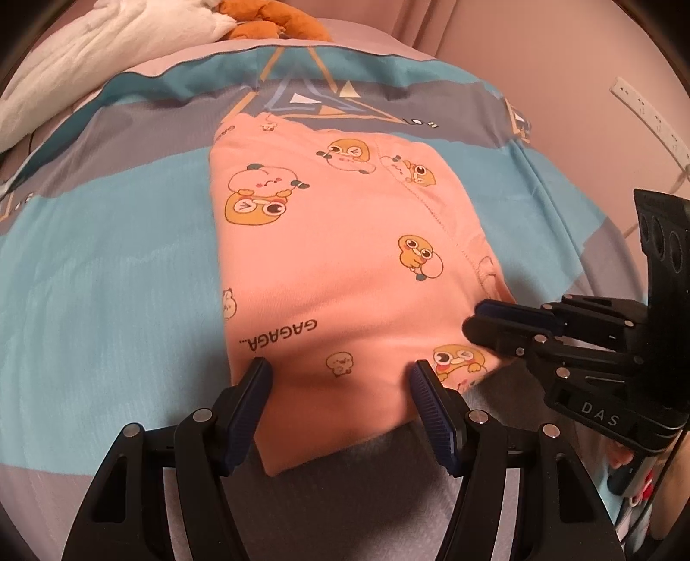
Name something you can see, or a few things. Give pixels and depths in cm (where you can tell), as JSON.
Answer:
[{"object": "small pink garment", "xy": [345, 258], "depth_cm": 12.2}, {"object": "wall socket strip", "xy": [647, 116]}]

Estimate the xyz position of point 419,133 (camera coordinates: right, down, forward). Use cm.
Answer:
(9.7, -20.9, 28.9)

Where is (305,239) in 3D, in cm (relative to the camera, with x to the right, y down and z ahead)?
(-1.8, -2.7, 12.3)

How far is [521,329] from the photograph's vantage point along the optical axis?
0.383ft

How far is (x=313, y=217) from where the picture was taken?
12.9 centimetres

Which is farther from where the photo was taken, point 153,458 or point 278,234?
point 278,234

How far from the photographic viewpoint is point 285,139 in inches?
6.48

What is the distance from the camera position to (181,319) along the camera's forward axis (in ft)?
0.383

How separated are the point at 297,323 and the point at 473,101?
50.5cm

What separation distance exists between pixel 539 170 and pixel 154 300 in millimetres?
502

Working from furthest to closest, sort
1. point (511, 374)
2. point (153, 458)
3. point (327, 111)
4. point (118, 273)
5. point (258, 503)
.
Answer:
point (327, 111)
point (511, 374)
point (118, 273)
point (258, 503)
point (153, 458)

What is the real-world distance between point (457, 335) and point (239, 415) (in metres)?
0.117

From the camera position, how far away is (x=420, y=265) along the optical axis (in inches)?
5.26

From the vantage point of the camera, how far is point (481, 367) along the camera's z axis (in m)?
0.125

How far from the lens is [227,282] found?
11.3cm

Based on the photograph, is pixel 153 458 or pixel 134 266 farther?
pixel 134 266

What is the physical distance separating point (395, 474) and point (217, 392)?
3.53 inches

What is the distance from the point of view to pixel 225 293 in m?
0.112
